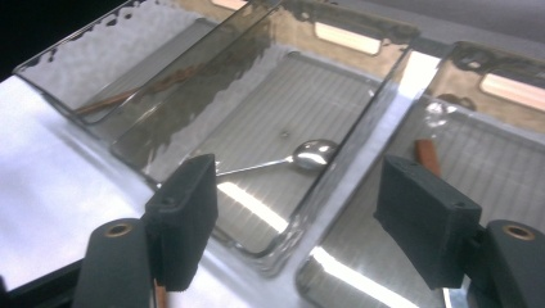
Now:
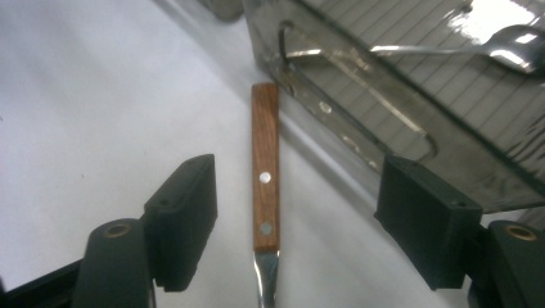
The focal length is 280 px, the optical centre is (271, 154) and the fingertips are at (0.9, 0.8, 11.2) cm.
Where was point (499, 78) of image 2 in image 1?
[306, 175]
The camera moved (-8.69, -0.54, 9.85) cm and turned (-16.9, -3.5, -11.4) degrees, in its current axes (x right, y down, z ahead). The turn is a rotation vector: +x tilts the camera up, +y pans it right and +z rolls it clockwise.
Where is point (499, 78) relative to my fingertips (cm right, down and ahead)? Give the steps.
In image 1: (306, 175)
Lens distortion: small
Corrected for the turn = (306, 175) rotated by (16.9, 3.5, 11.4) degrees = (328, 100)
Shift in x = 328 − 499 = -171 px
Pixels from centre = 328 − 271 = 57 px
Depth = (focal length × move right − pixels from centre × move ahead) / shift = (280 × (-8.69) − 57 × 9.85) / (-171) = (-2433.2 − 561.45) / (-171) = -2994.65 / (-171) = 17.5 cm
Right of the camera ≈ 14.4 cm
Down from the camera ≈ -4.8 cm
Offset = (right, down, depth) − fingertips = (14.4, -4.8, 17.5) − (0.9, 0.8, 11.2) = (13.5, -5.6, 6.3) cm
Between the fingers? no
